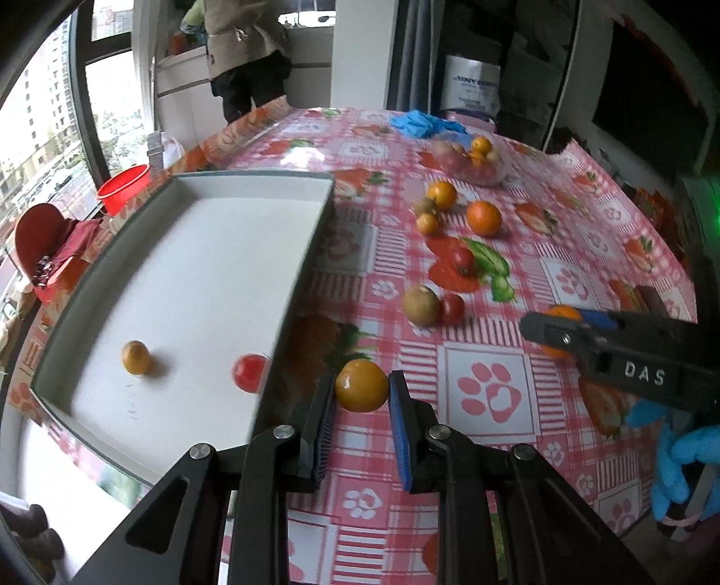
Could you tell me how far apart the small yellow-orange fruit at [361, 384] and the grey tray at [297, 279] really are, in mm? About 88 millimetres apart.
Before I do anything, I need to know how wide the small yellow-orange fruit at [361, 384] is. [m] It measures about 0.023 metres.
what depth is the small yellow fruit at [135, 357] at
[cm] 13.2 centimetres from the camera.
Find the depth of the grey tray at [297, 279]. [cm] Estimated at 17.1 centimetres.
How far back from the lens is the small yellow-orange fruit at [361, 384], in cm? The camera is 11.1 centimetres from the small yellow-orange fruit at [361, 384].
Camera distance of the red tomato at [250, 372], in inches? Its depth is about 5.5 inches.
